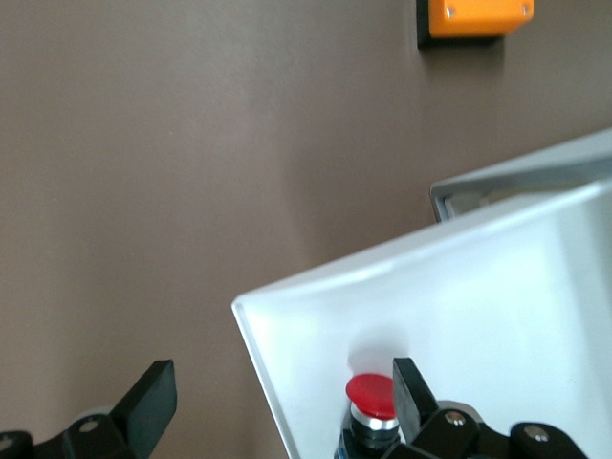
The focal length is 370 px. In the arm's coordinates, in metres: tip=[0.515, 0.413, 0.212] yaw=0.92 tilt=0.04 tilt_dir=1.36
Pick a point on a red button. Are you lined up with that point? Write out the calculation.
Red button: at (368, 391)
Spot straight below the gripper: (285, 319)
Error right in the image: about 0.048 m
Error up in the image: about -0.039 m
Image right, in the arm's axes = (cos(yaw), sin(yaw)) = (cos(0.92), sin(0.92)) = (0.606, 0.796)
Image up, in the arm's axes = (-sin(yaw), cos(yaw)) = (-0.796, 0.606)
Move = error right * image right + error up * image up = 0.048 * (0.606, 0.796) + (-0.039) * (-0.796, 0.606) = (0.060, 0.015) m
New position = tip + move = (0.515, 0.413) + (0.060, 0.015) = (0.575, 0.428) m
Length of the move = sqrt(0.060^2 + 0.015^2) = 0.062 m
Lined up (within 0.02 m)? 0.062 >= 0.02, so no
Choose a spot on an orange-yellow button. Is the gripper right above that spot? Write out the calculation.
Orange-yellow button: at (453, 18)
Spot straight below the gripper: (285, 319)
Error right in the image: about 0.142 m
Error up in the image: about 0.220 m
Image right, in the arm's axes = (cos(yaw), sin(yaw)) = (cos(0.92), sin(0.92)) = (0.606, 0.796)
Image up, in the arm's axes = (-sin(yaw), cos(yaw)) = (-0.796, 0.606)
Move = error right * image right + error up * image up = 0.142 * (0.606, 0.796) + 0.220 * (-0.796, 0.606) = (-0.089, 0.246) m
New position = tip + move = (0.515, 0.413) + (-0.089, 0.246) = (0.426, 0.659) m
Length of the move = sqrt((-0.089)^2 + 0.246^2) = 0.262 m
Lined up (within 0.02 m)? 0.262 >= 0.02, so no
